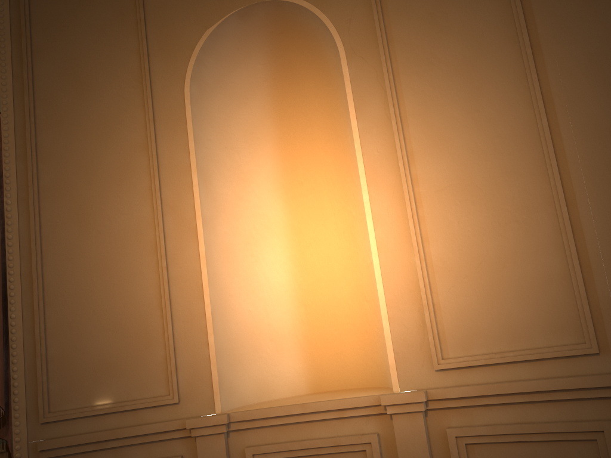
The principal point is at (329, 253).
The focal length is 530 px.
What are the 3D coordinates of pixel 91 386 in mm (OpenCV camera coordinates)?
(-1244, 693, 2762)

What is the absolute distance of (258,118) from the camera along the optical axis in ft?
11.1

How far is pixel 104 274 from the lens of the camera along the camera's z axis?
2.87 m

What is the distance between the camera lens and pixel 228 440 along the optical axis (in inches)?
107

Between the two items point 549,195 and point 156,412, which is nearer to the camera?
point 549,195

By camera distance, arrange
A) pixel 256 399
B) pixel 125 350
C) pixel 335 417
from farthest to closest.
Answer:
pixel 256 399, pixel 125 350, pixel 335 417

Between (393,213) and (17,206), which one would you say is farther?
(17,206)

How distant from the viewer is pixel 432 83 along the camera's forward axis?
262 cm

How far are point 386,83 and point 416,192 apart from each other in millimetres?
595

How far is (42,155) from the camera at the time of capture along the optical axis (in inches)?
116

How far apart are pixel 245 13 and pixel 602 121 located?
2.07 m

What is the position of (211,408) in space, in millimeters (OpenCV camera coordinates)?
(-614, 804, 2746)

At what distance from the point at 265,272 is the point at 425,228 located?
1091mm

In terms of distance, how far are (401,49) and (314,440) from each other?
202 cm

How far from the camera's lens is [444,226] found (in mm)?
2530

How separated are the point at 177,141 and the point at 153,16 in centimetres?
80

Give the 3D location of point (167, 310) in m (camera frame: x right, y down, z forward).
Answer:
(-0.87, 0.31, 2.82)

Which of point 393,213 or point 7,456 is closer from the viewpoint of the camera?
point 393,213

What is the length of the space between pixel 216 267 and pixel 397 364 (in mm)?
1144

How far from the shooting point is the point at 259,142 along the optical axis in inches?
133

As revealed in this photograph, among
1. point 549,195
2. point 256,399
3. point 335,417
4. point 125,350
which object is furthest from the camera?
point 256,399

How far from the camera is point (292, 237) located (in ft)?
10.8

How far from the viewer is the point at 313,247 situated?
10.7ft
